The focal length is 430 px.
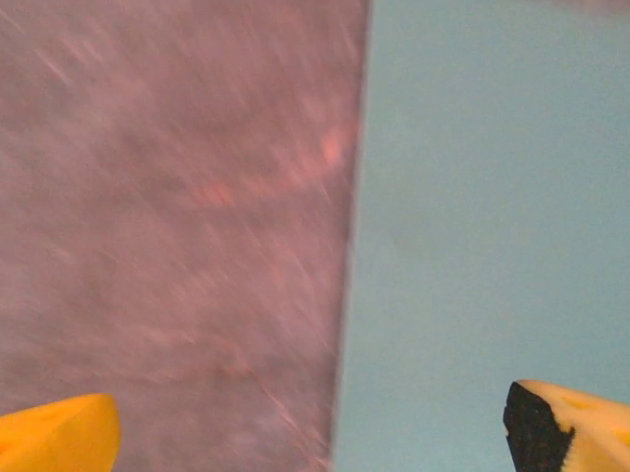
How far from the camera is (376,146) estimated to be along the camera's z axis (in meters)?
0.266

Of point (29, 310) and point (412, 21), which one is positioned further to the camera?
point (412, 21)

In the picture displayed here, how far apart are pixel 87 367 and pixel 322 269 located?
142 millimetres

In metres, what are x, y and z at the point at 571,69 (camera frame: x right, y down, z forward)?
(0.170, -0.111, 0.288)

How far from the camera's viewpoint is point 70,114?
0.260 m

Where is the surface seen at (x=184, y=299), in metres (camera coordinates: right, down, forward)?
(-0.074, 0.036, 0.240)

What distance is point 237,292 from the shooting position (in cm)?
24.2

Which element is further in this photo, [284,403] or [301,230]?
[301,230]

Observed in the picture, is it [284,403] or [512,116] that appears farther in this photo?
[512,116]

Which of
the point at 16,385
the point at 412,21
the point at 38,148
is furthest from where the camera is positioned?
the point at 412,21

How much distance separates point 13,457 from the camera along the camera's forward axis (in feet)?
0.207

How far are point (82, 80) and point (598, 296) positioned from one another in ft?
1.125

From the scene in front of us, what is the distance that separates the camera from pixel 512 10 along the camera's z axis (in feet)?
0.969

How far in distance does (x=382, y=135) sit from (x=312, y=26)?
0.089 m

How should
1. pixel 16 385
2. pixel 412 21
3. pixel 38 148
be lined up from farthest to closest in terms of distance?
pixel 412 21 → pixel 38 148 → pixel 16 385

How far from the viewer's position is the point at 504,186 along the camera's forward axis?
0.266 meters

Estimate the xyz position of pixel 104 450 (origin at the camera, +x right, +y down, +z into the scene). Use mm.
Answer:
(-44, 45, 87)

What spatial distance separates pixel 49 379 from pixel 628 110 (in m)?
0.391

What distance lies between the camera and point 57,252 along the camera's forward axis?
241 millimetres

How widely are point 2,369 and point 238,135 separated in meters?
0.187

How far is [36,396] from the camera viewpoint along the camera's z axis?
223 millimetres

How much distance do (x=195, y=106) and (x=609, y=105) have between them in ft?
0.883

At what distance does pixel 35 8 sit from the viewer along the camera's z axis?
27.4 cm
